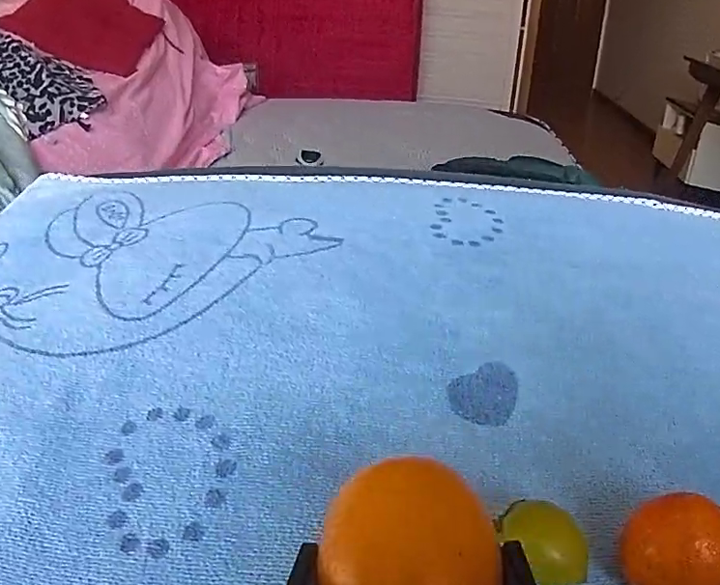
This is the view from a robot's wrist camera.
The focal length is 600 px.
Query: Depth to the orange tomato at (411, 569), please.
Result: roughly 0.092m
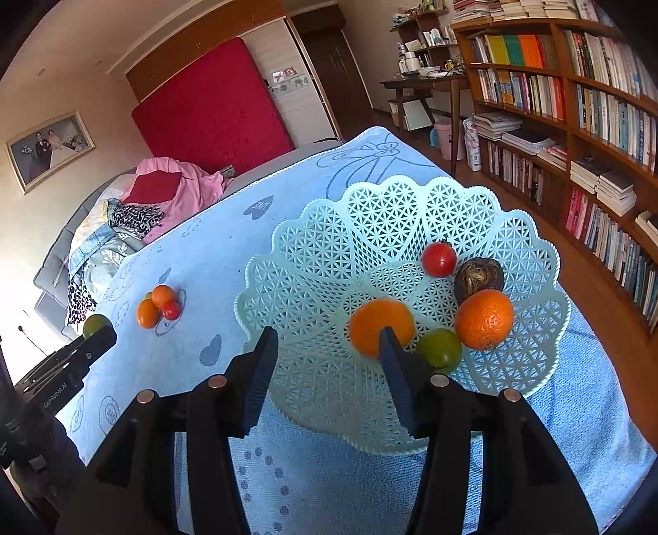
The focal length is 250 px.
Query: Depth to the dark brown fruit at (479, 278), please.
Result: roughly 0.148m
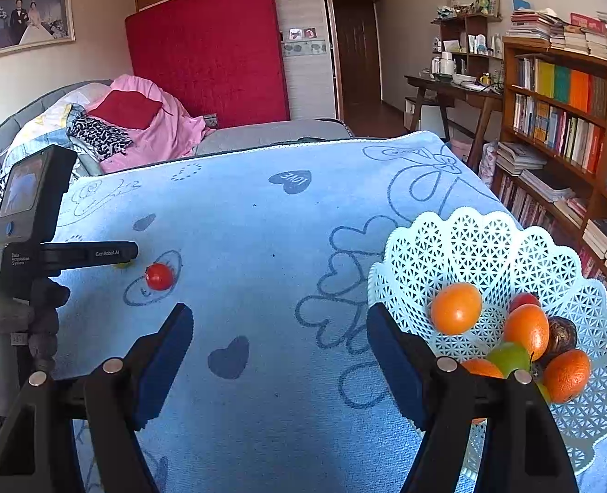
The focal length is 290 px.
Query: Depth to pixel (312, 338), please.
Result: roughly 0.205m
